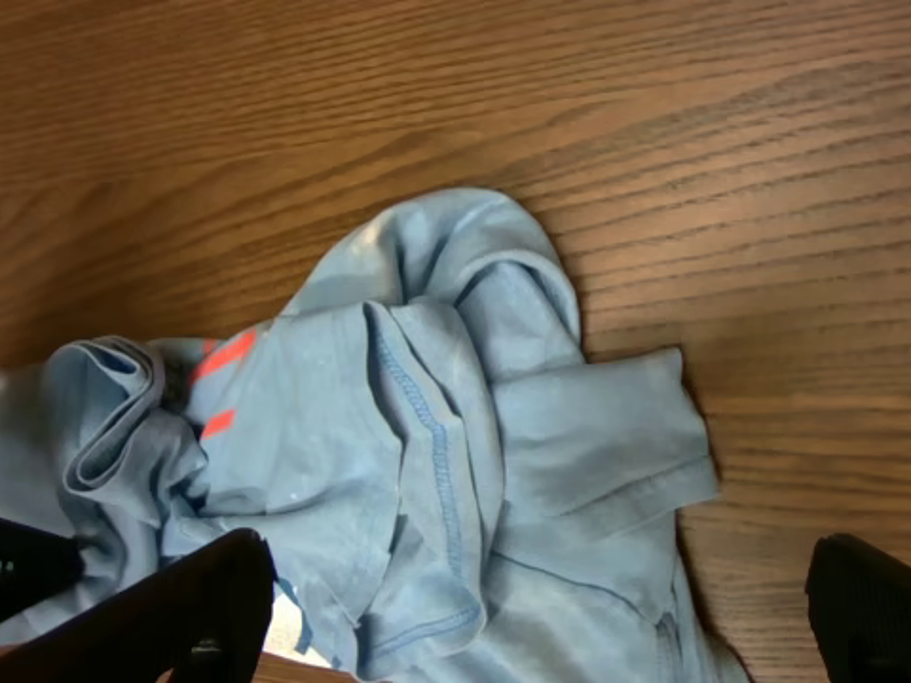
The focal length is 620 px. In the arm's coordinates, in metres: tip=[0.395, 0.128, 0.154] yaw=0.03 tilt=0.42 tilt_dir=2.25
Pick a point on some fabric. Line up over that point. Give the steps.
Fabric: pixel (458, 471)
Going straight down, the gripper lands at: (639, 397)
Gap right in the picture: about -0.066 m
Gap up in the picture: about -0.029 m
Picture right, in the arm's axes = (cos(yaw), sin(yaw)) = (cos(0.03), sin(0.03)) = (1.000, 0.030)
Picture up, in the arm's axes = (-sin(yaw), cos(yaw)) = (-0.030, 1.000)
Move = gap right * picture right + gap up * picture up = -0.066 * (1.000, 0.030) + (-0.029) * (-0.030, 1.000) = (-0.065, -0.031) m
Target = tip + move = (0.395, 0.128) + (-0.065, -0.031) = (0.330, 0.097) m
Length of the move = sqrt((-0.065)^2 + (-0.031)^2) = 0.072 m
Already lined up (within 0.02 m)? 0.072 >= 0.02, so no
